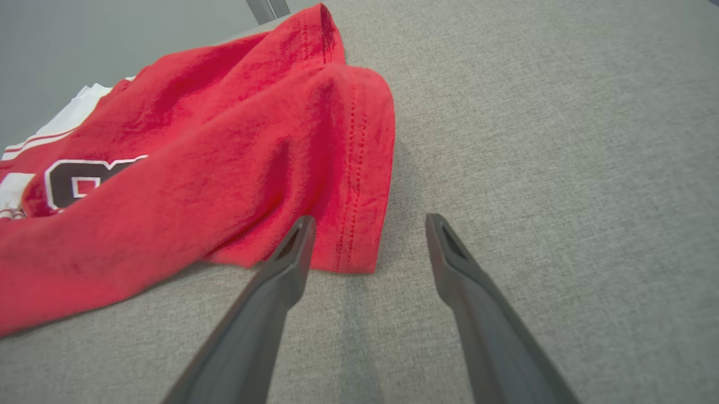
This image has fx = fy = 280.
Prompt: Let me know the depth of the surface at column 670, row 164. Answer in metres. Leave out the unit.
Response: 0.128

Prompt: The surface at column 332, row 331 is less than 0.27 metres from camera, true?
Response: Yes

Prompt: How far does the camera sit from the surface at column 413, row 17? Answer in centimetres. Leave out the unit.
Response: 23.5

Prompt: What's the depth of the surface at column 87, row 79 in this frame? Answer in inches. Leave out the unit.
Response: 24.3

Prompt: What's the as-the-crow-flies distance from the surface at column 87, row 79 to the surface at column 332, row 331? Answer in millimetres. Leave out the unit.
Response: 865

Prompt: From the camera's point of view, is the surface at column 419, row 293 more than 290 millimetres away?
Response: No

